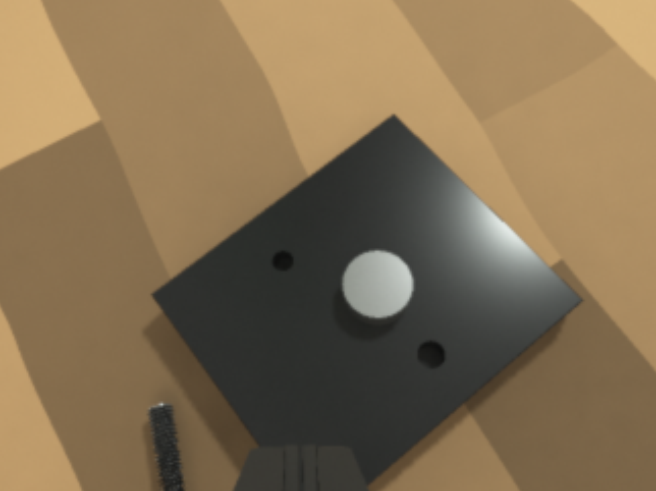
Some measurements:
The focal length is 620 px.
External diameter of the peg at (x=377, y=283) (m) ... 0.020
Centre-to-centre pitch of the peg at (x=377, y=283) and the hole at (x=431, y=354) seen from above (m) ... 0.024
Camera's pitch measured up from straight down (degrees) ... 21
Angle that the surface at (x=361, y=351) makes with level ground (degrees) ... 0
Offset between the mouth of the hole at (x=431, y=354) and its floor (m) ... 0.009
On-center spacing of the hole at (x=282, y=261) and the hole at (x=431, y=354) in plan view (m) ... 0.052
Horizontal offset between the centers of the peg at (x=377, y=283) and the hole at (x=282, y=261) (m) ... 0.030
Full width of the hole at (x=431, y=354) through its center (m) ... 0.008
